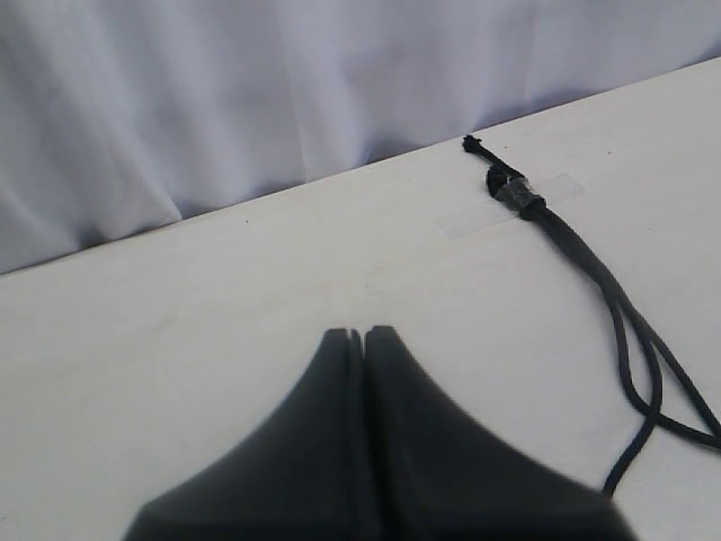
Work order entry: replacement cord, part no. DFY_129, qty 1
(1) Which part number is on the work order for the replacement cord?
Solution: The part number is DFY_129.
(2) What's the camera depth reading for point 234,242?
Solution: 53.2 centimetres
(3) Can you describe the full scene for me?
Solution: A pale, flat surface fills most of the view, with a whitish curtain-like fabric hanging behind it. A black cord lies on the right, with its knotted end held down by clear tape. Dark gripper fingers come into view at the bottom.
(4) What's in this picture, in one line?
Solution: A black cord taped to a pale tabletop in front of a light fabric backdrop, with a dark gripper in the foreground.
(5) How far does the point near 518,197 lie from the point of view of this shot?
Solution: 51.6 centimetres
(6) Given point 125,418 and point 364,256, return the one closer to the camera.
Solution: Point 125,418
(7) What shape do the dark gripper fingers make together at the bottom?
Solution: Tapered, narrowing toward the top
